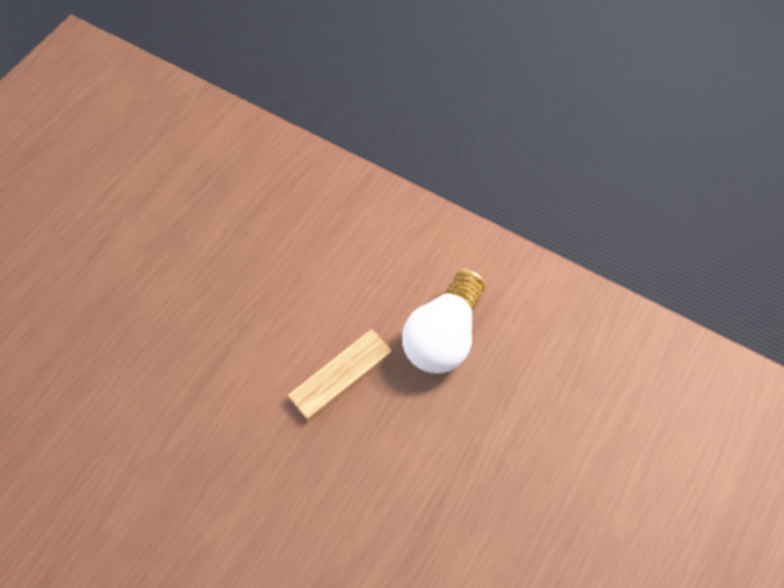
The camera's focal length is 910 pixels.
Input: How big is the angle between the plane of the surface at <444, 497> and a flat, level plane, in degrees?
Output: 0
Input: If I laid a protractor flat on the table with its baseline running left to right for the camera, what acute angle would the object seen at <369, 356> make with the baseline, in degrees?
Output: 40
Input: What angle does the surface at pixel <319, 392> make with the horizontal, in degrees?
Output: 1
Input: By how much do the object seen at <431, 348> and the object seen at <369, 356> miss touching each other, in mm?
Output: 12
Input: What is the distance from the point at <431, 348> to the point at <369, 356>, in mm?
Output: 60
